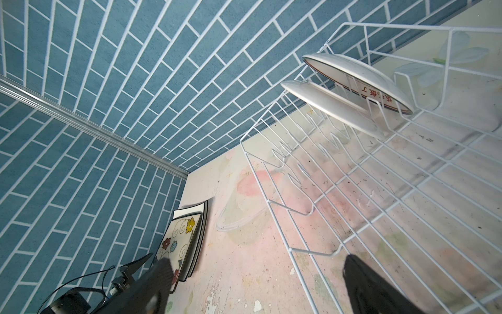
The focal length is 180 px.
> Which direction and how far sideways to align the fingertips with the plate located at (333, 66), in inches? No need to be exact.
right 4 inches
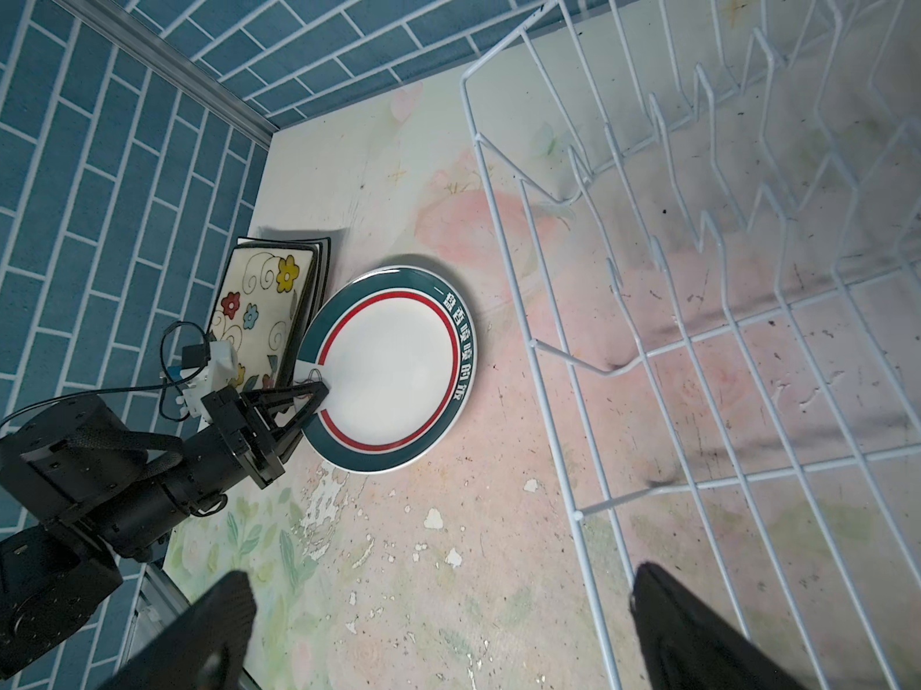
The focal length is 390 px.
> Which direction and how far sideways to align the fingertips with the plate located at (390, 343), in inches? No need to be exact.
left 2 inches
